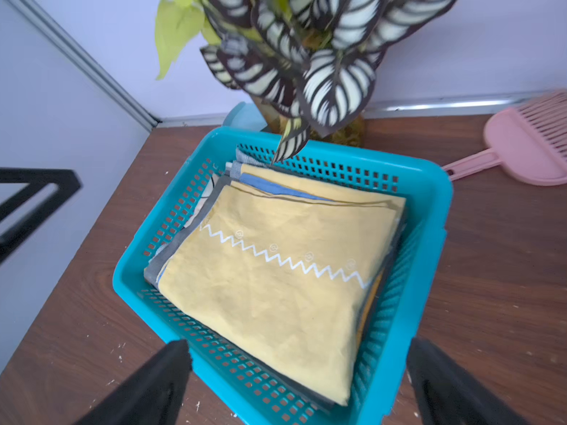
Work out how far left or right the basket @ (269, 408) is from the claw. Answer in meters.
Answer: left by 0.011 m
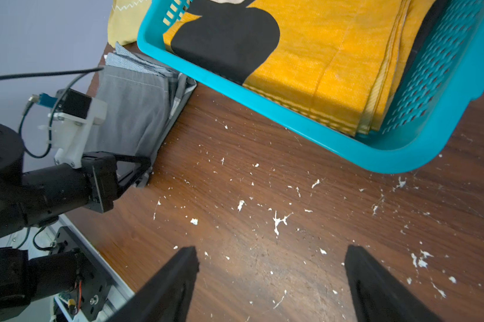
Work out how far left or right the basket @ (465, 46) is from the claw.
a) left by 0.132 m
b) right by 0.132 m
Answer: b)
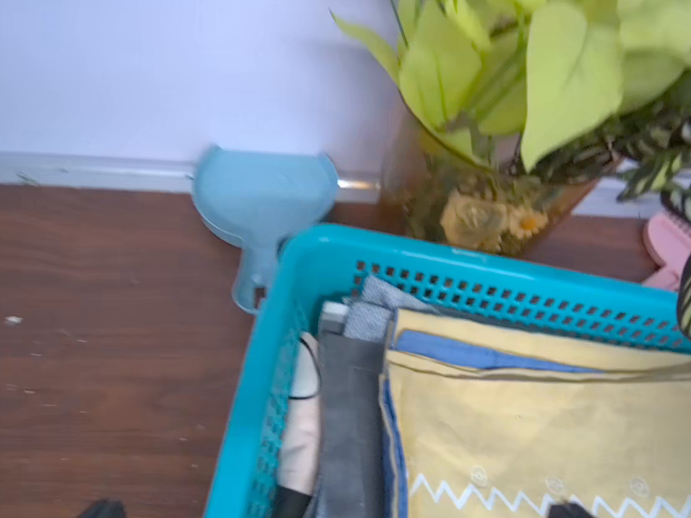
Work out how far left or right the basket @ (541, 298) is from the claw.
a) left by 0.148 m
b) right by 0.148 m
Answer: b)
